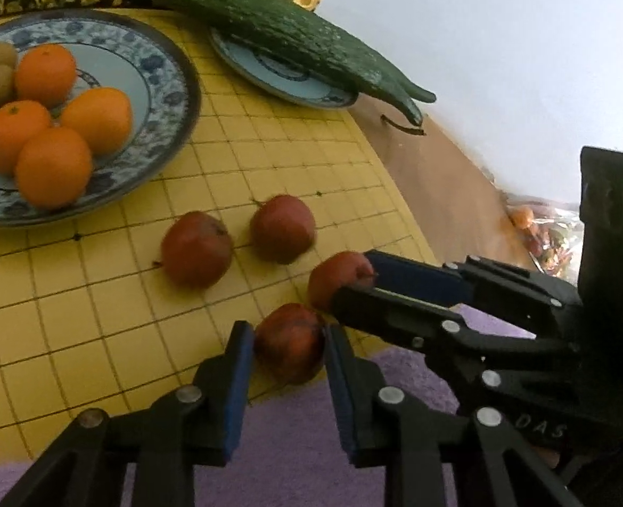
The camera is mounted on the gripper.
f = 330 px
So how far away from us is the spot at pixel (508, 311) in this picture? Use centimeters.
It's 14.6 cm away.

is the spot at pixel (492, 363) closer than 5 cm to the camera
nope

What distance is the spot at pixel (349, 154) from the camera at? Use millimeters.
The depth is 245 mm.

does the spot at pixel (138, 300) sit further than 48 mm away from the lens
yep

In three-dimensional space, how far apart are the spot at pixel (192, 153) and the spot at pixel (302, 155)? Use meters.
Approximately 0.077 m.

